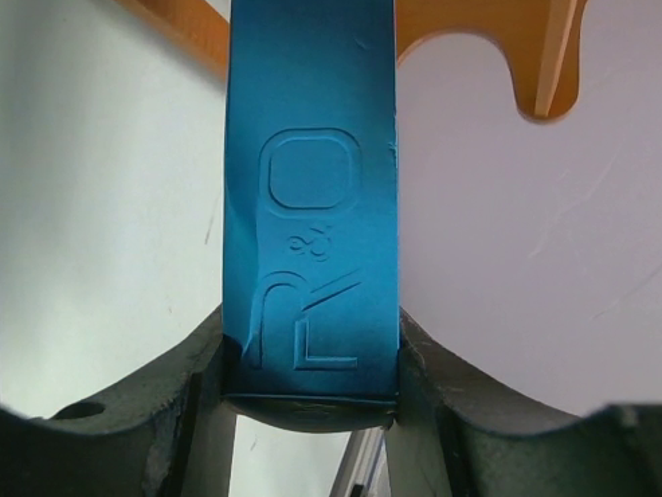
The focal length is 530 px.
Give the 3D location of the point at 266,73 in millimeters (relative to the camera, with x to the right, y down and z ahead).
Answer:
(-15, -41, 120)

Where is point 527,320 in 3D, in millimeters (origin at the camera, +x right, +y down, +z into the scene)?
(234, 85, 630)

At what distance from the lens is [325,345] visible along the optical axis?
112 mm

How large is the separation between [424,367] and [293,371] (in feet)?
0.103

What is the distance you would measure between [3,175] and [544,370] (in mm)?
653

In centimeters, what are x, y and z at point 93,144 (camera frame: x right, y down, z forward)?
(-8.0, -3.5, 17.3)

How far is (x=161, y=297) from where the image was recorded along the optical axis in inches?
8.46

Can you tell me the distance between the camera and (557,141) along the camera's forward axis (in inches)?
20.13

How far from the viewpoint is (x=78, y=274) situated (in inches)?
6.70

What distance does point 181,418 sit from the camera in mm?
73

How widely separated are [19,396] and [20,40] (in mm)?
103

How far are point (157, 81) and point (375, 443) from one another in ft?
1.677

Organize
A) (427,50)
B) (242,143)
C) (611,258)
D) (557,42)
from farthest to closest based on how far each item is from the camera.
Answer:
1. (611,258)
2. (427,50)
3. (557,42)
4. (242,143)

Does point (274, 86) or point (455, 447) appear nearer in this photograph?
point (455, 447)

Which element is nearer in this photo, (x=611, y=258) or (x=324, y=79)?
(x=324, y=79)

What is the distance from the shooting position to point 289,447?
362 mm

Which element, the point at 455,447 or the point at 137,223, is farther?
the point at 137,223

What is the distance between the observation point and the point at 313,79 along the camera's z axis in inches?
4.71

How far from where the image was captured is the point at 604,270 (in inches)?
22.29

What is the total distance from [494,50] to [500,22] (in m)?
0.106

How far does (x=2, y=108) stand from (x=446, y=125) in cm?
45.4

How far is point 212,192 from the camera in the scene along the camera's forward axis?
0.248 m

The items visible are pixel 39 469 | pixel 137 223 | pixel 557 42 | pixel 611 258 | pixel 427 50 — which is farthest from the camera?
pixel 611 258
